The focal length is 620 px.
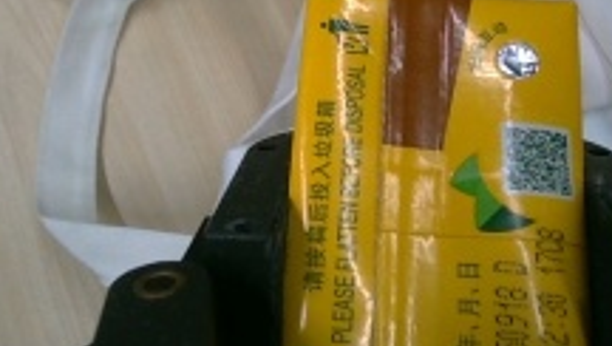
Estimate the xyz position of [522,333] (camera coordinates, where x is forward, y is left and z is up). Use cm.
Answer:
(7.5, -2.7, -2.0)

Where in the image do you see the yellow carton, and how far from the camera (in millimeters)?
(432, 219), 79 millimeters

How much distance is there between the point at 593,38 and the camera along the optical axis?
0.869 ft

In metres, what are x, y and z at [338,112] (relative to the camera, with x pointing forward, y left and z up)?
(0.083, -0.005, 0.008)

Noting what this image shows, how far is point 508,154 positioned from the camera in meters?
0.080

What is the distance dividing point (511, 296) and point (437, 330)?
0.010 m

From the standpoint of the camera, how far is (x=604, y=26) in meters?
0.257

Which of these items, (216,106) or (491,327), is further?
(216,106)

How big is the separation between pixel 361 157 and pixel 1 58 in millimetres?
251

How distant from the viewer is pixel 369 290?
0.258ft

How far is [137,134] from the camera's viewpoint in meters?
0.280

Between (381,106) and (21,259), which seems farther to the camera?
(21,259)

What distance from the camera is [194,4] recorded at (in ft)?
0.938

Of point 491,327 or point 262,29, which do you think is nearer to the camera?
point 491,327

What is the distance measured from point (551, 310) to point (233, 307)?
3.9 centimetres

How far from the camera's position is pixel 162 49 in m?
0.284

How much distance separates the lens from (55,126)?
269 millimetres

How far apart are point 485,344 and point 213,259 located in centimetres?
3.4
